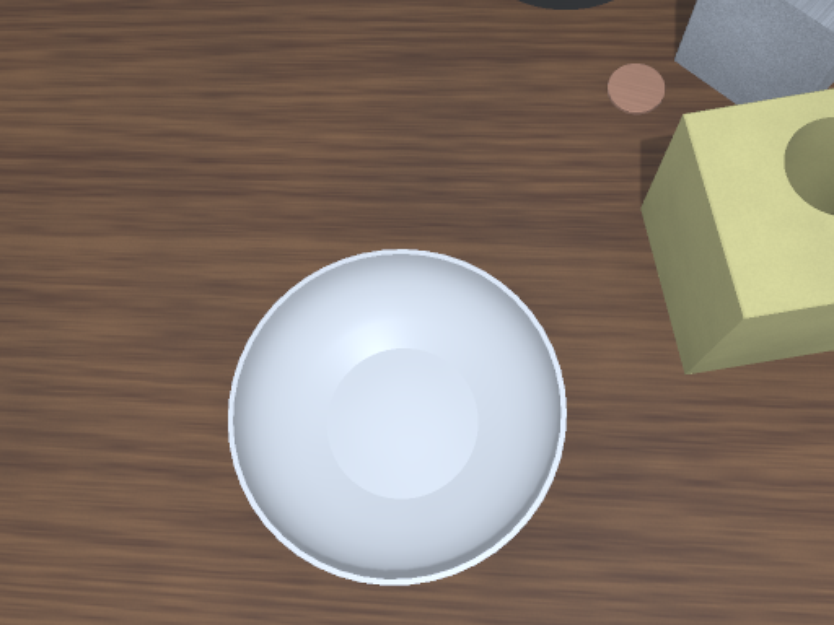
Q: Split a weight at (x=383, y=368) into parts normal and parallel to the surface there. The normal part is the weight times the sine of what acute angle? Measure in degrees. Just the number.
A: 90
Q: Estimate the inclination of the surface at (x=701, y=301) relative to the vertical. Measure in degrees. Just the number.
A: 0
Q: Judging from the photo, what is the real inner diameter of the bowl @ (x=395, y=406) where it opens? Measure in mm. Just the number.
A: 99
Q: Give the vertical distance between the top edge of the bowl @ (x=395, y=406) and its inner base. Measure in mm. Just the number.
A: 25
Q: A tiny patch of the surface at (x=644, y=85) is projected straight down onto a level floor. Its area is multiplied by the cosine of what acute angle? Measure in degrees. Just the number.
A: 0
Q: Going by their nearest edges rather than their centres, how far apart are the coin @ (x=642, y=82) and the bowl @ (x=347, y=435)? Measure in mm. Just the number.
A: 92
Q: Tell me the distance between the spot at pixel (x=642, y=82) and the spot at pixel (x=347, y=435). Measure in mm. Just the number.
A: 168
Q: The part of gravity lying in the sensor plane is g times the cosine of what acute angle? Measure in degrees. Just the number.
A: 72
